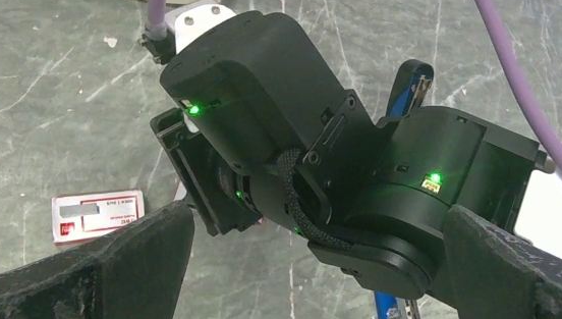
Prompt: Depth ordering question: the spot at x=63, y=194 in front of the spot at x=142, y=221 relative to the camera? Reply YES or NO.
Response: NO

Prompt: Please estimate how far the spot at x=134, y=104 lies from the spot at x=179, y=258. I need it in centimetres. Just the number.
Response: 32.7

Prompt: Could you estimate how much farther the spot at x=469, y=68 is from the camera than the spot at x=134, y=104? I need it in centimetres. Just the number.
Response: 16.3

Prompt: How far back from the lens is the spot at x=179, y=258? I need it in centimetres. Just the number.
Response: 14.3

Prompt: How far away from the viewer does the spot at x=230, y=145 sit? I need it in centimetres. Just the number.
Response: 20.4

